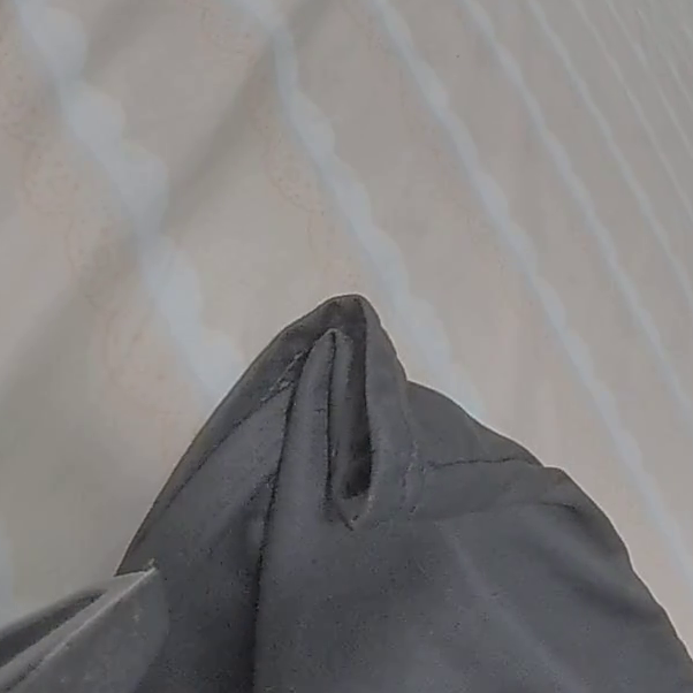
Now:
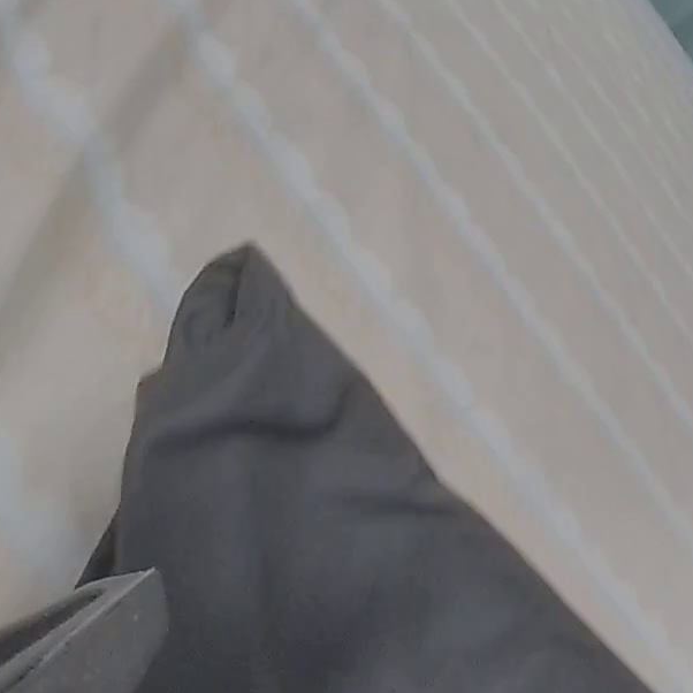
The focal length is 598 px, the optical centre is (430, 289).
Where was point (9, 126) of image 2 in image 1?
[203, 7]
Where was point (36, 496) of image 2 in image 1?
[215, 332]
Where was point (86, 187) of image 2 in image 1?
[268, 72]
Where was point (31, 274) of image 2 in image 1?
[221, 138]
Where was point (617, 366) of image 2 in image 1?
[679, 324]
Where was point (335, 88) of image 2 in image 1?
[466, 30]
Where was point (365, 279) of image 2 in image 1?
[487, 200]
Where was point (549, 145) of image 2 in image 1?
[634, 117]
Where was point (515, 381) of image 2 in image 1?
[599, 316]
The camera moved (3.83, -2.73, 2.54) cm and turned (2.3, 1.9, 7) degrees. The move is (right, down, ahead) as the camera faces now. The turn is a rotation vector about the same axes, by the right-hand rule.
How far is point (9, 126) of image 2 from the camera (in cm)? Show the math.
Same point in image 1: (203, 7)
Lens distortion: too large to triangulate
Depth by eye ≈ 16.3 cm
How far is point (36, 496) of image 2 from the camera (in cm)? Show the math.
Same point in image 1: (215, 332)
Lens distortion: too large to triangulate
Depth by eye ≈ 13.2 cm
